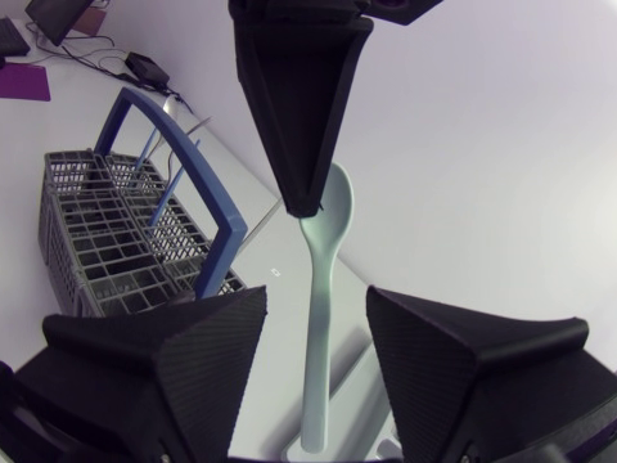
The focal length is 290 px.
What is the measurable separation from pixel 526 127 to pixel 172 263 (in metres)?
0.772

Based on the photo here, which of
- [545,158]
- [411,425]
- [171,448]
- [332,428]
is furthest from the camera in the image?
[545,158]

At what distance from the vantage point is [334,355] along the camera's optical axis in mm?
460

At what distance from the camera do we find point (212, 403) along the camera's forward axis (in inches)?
2.92

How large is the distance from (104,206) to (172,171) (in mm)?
388

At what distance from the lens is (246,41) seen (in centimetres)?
8.9

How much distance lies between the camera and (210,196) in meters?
0.177

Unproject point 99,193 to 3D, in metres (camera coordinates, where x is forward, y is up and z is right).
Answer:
(0.229, 0.034, -0.203)

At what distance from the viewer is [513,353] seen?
0.039 metres

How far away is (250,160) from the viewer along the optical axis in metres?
0.871

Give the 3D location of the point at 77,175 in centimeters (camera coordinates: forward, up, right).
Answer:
(21.8, 5.1, -22.9)

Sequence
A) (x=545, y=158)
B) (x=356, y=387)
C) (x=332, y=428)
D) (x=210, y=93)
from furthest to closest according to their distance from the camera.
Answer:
(x=210, y=93) > (x=545, y=158) > (x=356, y=387) > (x=332, y=428)

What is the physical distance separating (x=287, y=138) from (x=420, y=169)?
647 mm

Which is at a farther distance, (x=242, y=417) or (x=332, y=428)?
(x=332, y=428)

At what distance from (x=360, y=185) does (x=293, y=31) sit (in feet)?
2.198

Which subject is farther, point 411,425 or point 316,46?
point 316,46

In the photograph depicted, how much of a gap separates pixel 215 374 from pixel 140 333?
32mm

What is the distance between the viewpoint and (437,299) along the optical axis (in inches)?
27.38

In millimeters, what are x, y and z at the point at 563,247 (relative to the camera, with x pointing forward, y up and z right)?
(533, -52, 648)

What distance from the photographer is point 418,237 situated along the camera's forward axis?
69.8cm

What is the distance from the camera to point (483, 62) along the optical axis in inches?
21.72

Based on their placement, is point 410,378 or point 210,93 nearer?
point 410,378

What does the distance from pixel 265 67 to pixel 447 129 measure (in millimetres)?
664
